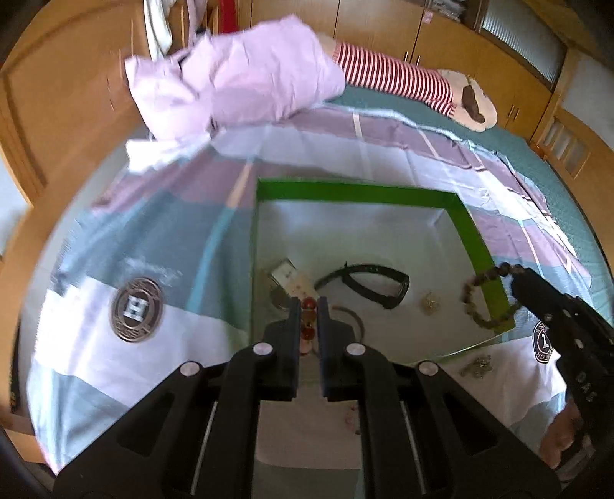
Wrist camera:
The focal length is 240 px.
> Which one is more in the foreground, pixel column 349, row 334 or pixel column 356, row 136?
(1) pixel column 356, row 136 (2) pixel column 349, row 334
(2) pixel column 349, row 334
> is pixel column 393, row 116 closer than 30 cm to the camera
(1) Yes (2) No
(2) No
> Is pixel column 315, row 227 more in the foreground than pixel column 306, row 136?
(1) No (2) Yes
(2) Yes
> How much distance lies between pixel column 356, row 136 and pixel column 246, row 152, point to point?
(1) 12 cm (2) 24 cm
(2) 24 cm
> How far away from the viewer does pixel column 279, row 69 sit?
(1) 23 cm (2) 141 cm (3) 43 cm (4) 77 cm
(3) 43 cm
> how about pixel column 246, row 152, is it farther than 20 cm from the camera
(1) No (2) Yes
(2) Yes
